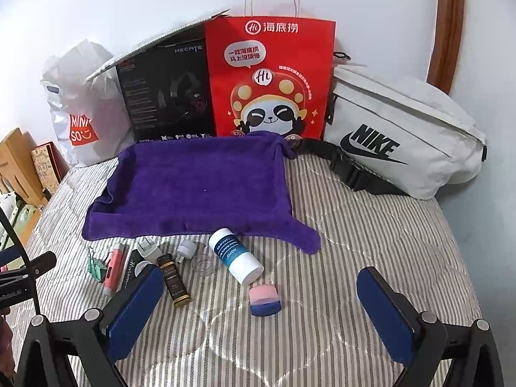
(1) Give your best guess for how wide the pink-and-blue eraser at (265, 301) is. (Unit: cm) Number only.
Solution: 3.4
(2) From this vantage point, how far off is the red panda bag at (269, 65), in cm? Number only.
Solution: 35.8
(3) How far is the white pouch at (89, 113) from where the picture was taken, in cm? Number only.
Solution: 34.4
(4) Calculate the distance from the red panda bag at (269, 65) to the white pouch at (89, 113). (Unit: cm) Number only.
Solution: 37.8
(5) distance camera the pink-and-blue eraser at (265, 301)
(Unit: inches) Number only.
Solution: 9.6
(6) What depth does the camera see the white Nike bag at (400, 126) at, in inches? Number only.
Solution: 12.8
